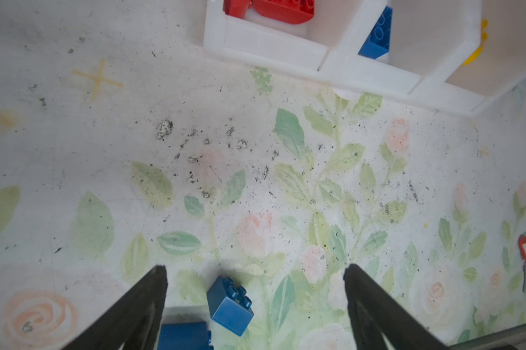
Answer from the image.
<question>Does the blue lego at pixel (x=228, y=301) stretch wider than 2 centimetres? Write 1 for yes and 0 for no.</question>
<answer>1</answer>
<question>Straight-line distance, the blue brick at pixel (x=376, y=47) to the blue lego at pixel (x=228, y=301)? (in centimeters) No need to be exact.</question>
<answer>28</answer>
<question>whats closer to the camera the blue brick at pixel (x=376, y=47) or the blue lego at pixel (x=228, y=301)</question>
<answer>blue lego</answer>
